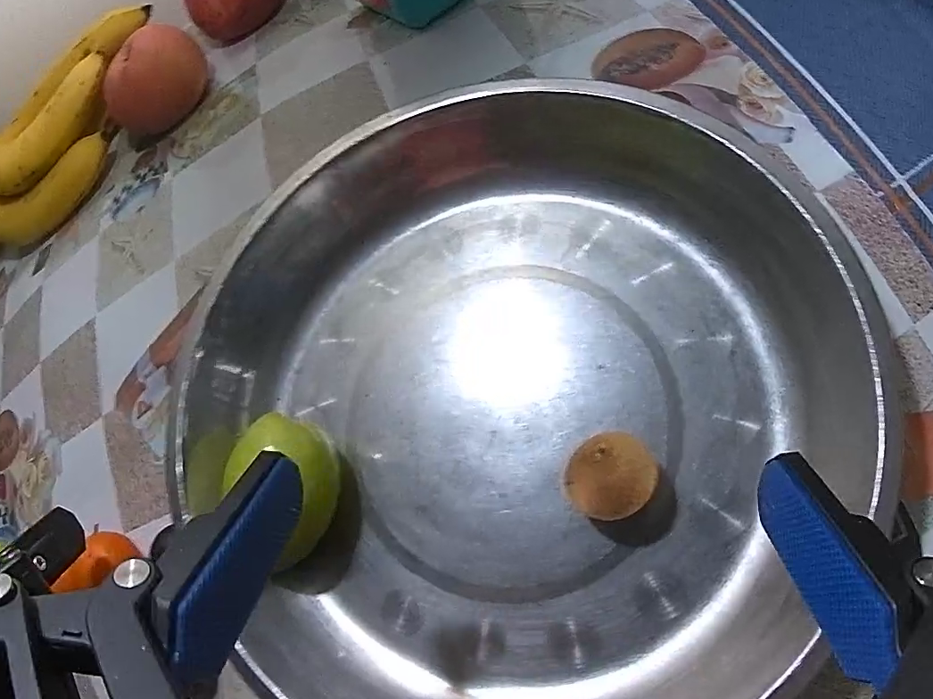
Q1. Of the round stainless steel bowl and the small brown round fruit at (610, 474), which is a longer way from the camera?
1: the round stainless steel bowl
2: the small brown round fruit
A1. 1

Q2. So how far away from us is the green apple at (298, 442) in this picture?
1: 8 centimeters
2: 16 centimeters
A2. 2

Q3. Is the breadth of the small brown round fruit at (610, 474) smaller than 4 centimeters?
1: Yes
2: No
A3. 1

